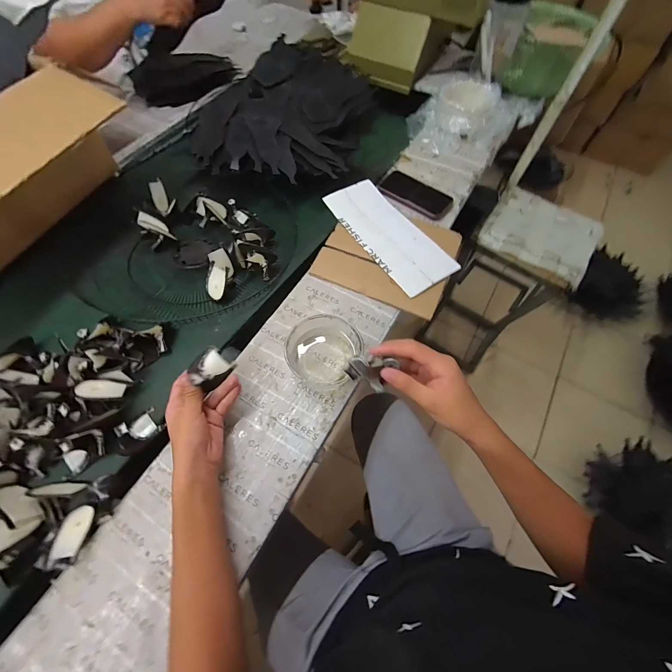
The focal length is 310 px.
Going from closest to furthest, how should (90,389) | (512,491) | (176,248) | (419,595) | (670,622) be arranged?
(670,622), (512,491), (419,595), (90,389), (176,248)

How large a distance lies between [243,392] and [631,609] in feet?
1.534

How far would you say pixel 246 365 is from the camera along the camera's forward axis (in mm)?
515

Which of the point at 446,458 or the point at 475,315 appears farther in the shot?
the point at 475,315

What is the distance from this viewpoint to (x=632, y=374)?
54.02 inches

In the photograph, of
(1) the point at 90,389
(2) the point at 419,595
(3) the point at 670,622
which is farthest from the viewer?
(1) the point at 90,389

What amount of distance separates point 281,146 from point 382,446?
69.8 centimetres

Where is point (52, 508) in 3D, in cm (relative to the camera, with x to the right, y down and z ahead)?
(-38.8, 23.7, 42.2)

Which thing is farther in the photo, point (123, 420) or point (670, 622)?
point (123, 420)

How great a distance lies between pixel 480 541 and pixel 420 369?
336 millimetres

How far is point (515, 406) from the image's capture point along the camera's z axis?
1366 mm

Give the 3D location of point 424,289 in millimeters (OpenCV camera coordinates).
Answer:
(163, -86, 568)

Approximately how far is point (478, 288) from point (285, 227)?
1.818 metres

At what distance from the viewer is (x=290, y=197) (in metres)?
0.681

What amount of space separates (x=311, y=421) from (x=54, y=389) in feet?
1.319

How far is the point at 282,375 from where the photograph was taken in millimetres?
508

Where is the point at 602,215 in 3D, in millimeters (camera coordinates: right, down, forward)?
(1671, -757, 1937)

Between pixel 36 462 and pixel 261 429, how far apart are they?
0.326m

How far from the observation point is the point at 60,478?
453 mm

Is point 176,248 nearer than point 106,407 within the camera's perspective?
No

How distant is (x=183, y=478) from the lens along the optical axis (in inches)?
14.87

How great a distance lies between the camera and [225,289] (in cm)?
60.5

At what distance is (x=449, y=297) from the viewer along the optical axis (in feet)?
4.675
